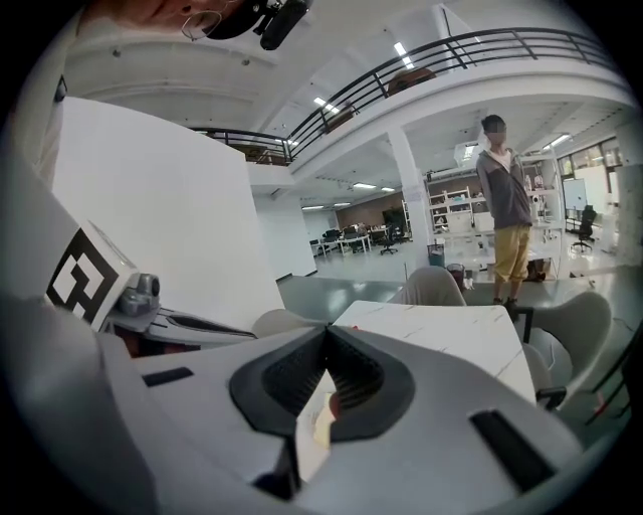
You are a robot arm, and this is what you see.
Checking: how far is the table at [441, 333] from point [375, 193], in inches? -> 213.1 in
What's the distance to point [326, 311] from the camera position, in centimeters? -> 219.8 cm
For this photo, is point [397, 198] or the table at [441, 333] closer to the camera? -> the table at [441, 333]
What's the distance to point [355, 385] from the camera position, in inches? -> 2.8 in
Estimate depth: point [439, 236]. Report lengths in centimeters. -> 183.4 cm
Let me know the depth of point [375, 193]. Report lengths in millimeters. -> 5068 mm
